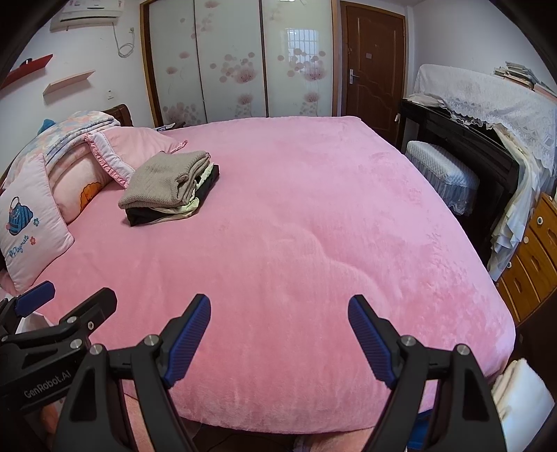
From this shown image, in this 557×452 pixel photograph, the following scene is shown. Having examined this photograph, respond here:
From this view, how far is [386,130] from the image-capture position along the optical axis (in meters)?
2.47

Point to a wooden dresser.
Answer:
(532, 257)

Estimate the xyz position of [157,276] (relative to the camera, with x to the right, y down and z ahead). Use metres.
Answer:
(-0.259, 0.078, 0.397)

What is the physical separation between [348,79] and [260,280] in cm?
286.0

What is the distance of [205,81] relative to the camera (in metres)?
1.71

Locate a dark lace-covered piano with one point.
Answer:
(487, 139)

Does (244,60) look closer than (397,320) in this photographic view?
No

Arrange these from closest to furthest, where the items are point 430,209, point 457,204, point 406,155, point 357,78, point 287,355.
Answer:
point 287,355 → point 430,209 → point 457,204 → point 406,155 → point 357,78

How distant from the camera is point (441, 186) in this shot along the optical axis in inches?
40.09

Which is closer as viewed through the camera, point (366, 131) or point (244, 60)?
point (366, 131)

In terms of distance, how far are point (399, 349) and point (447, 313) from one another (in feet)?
1.17

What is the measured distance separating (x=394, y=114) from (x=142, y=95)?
3210mm

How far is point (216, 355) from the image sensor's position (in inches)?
11.06

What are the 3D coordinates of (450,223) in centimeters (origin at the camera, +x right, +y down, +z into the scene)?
(48.4, -4.6, 46.0)

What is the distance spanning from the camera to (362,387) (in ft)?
0.77

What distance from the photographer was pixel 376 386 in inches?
9.07

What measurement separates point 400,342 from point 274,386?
0.25m

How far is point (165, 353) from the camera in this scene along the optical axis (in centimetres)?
6.3

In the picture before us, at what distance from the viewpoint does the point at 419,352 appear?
62 millimetres
